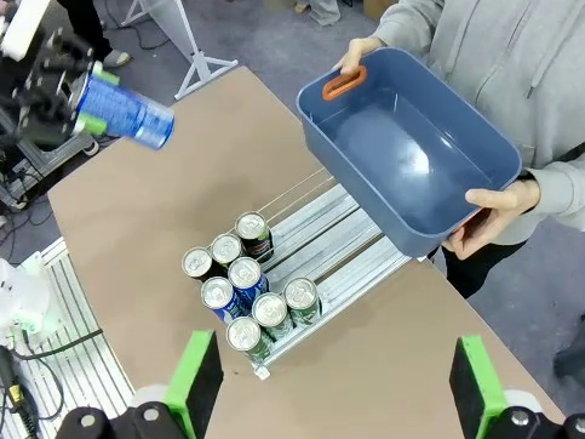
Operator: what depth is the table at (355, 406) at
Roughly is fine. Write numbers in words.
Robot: sixty-nine centimetres
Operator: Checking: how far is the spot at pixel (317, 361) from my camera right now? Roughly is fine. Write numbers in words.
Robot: seventy-three centimetres
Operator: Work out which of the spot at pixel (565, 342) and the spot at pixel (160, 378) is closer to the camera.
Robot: the spot at pixel (160, 378)
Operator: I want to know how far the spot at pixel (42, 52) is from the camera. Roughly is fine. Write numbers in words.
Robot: forty-one centimetres
